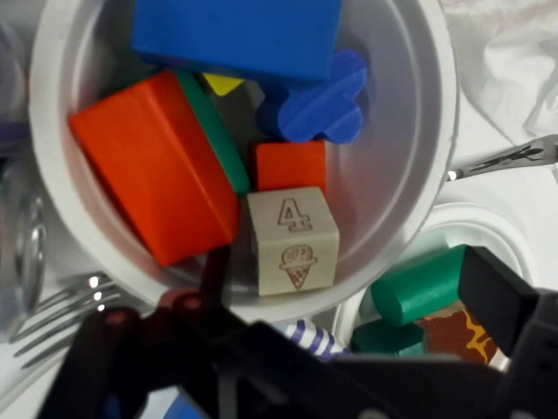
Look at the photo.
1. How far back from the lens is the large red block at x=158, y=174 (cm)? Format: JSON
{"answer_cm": 13.7}
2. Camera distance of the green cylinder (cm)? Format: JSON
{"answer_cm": 23.7}
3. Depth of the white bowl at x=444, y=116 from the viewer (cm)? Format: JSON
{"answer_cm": 17.6}
